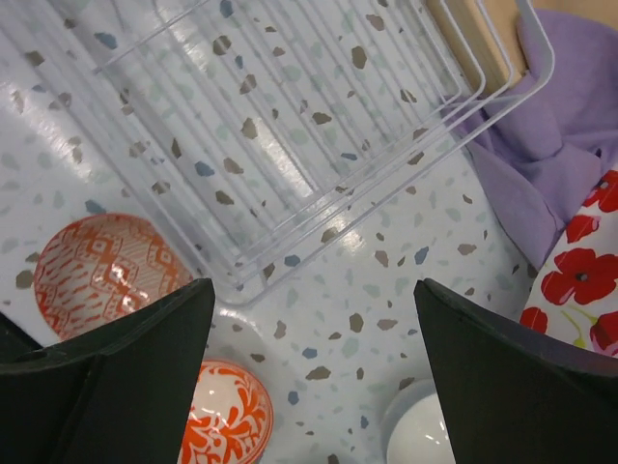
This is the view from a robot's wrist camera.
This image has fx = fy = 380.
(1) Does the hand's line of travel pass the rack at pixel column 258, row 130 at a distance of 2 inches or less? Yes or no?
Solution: No
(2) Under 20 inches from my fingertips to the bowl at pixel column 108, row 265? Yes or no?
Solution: Yes
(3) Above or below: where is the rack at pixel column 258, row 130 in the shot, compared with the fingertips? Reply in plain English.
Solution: In the shot, the rack at pixel column 258, row 130 is above the fingertips.
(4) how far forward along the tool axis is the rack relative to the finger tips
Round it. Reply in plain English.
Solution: 9 inches from the fingertips.
